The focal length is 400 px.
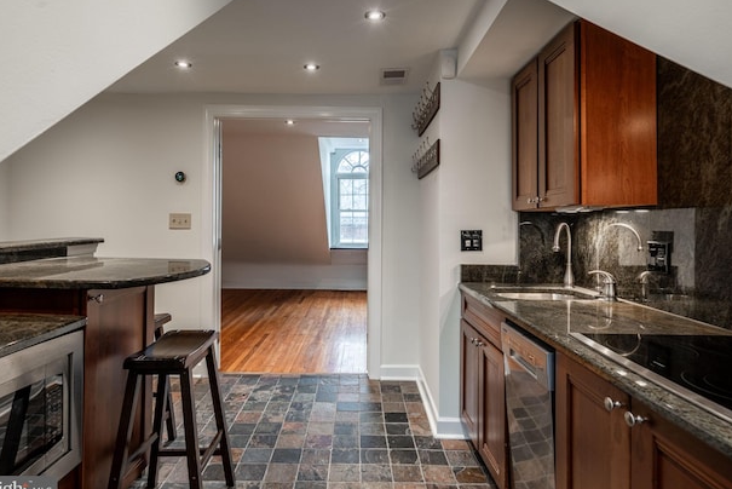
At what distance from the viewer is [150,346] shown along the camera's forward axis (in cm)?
168

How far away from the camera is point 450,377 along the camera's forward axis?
7.72ft

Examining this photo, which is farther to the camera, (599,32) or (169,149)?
(169,149)

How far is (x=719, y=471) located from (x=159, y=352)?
168 cm

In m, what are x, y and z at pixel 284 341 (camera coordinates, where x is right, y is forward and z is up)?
(-0.85, 4.21, -1.02)

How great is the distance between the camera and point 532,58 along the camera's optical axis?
6.64 feet

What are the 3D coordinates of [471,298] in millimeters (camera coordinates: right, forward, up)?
(548, 2117, -281)

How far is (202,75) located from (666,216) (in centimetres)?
281

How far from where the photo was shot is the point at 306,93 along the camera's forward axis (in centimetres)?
317

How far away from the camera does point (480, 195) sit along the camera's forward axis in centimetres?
233

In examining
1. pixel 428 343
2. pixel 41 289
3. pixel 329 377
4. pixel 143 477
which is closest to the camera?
pixel 41 289

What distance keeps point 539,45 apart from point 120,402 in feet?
8.03

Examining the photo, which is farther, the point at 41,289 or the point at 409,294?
the point at 409,294

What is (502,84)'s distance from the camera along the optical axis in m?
2.32

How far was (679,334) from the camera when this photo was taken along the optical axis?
1234 mm

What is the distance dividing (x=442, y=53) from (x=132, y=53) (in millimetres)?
1809

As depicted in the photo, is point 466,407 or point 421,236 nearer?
point 466,407

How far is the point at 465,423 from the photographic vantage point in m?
2.23

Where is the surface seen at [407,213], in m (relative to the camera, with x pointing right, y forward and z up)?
(0.32, 3.18, 0.24)

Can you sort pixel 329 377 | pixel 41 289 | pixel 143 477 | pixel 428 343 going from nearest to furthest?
1. pixel 41 289
2. pixel 143 477
3. pixel 428 343
4. pixel 329 377

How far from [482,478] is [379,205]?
6.35 ft

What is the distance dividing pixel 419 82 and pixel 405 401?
225 cm

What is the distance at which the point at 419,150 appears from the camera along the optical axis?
2.95 meters
